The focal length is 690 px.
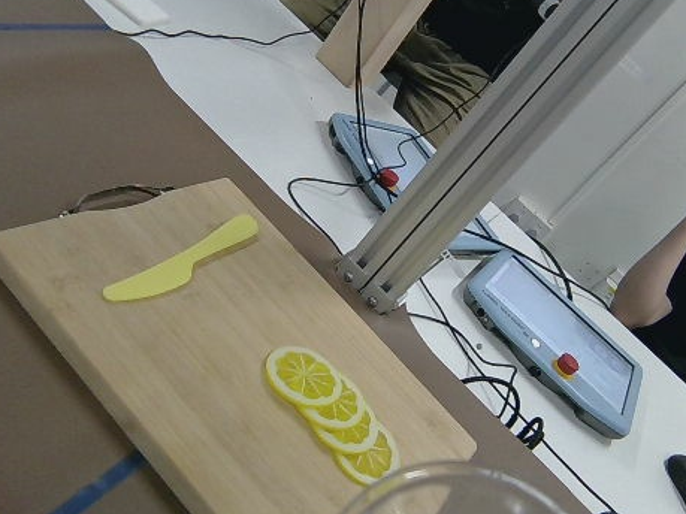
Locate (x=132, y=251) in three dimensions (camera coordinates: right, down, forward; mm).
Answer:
(-152, -4, 514)

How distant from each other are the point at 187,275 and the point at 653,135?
212.0cm

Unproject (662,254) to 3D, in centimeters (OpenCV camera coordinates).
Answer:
(69.7, -0.4, 146.6)

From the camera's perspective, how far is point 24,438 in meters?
0.400

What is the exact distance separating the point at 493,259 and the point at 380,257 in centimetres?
47.7

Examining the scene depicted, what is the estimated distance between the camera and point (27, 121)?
576mm

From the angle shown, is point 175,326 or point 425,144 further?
point 425,144

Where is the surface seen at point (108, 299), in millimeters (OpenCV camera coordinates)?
(-154, 28, 472)

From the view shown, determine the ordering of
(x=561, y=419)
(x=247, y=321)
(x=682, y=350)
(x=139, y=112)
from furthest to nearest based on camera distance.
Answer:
(x=682, y=350)
(x=561, y=419)
(x=139, y=112)
(x=247, y=321)

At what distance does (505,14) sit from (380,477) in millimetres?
1292

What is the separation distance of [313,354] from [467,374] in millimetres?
380

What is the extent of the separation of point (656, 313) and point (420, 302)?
85.5 cm

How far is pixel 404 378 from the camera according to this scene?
59.0 cm

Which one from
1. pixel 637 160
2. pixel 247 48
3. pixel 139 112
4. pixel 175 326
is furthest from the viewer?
pixel 637 160

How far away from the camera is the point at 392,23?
1237 millimetres

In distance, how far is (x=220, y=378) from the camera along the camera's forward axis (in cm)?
48.1

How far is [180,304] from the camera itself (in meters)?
0.506

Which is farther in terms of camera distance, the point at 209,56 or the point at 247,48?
the point at 247,48

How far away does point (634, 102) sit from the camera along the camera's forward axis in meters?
2.241

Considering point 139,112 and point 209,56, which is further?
point 209,56

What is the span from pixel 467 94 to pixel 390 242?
1.009m

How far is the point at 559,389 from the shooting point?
36.92 inches

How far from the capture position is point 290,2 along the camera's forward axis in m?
1.469
